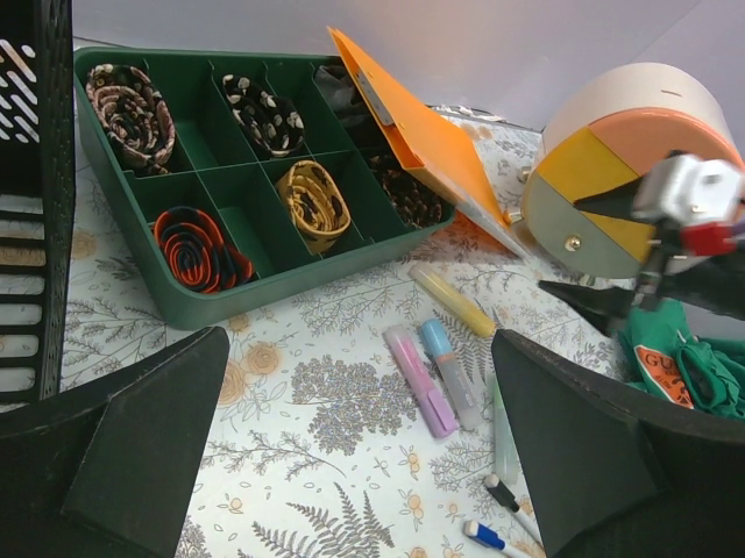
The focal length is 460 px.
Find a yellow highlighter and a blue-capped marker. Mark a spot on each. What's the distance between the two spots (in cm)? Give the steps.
Yellow highlighter: at (423, 273), depth ≈ 51.8 cm
Blue-capped marker: at (438, 345), depth ≈ 47.6 cm
Offset across the image ≈ 7.7 cm
Depth offset = 51.8 − 47.6 = 4.2 cm
Distance = √(offset across the image² + depth offset²) = √(7.7² + 4.2²) = 8.8 cm
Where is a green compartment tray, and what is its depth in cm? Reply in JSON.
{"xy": [224, 177], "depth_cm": 39.7}
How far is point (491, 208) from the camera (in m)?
0.609
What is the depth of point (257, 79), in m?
0.466
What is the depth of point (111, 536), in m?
0.084
